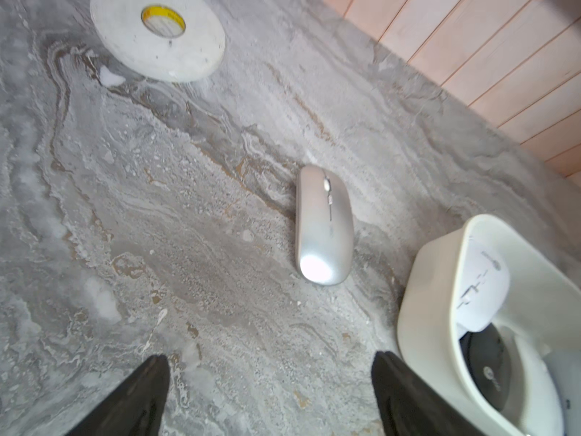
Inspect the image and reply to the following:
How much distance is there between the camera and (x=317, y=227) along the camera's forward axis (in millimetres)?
214

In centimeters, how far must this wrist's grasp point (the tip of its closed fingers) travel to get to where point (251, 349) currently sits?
9.9

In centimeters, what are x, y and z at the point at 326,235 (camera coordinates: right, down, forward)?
(3.0, 1.5, 21.5)

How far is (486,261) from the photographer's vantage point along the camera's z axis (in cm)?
23.3

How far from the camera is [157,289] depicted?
16.8 cm

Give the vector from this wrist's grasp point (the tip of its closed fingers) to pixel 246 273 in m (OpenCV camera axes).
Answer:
(-0.029, -0.010, 0.105)

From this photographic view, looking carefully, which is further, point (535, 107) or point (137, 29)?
point (535, 107)

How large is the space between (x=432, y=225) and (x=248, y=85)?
26.3cm

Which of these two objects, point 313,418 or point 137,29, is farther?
point 137,29

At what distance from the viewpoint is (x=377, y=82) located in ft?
1.20

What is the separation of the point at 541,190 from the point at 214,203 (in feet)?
1.79

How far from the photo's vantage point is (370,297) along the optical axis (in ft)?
0.79

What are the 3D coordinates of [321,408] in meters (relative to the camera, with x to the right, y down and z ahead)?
(0.023, 0.138, 0.188)

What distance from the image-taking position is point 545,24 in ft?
1.23

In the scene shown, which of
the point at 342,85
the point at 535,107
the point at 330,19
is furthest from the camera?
the point at 535,107

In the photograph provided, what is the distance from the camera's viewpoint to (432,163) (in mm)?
352

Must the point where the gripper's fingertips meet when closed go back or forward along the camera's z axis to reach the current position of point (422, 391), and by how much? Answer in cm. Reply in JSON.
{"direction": "back", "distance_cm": 2.1}

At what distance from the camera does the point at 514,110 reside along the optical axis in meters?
0.47

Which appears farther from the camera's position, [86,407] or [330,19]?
[330,19]

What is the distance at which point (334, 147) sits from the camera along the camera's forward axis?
0.943 ft

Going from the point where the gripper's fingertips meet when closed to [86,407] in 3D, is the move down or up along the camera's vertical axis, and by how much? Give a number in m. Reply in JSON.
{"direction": "down", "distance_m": 0.053}

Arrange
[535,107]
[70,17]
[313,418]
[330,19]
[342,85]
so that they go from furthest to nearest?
[535,107]
[330,19]
[342,85]
[70,17]
[313,418]

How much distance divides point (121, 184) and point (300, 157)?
0.550 feet

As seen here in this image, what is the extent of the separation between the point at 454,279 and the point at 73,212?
0.922ft

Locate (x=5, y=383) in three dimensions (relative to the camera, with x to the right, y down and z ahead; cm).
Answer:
(-16.0, 8.7, 12.2)

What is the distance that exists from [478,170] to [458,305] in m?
0.27

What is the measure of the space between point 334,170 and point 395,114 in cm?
15.1
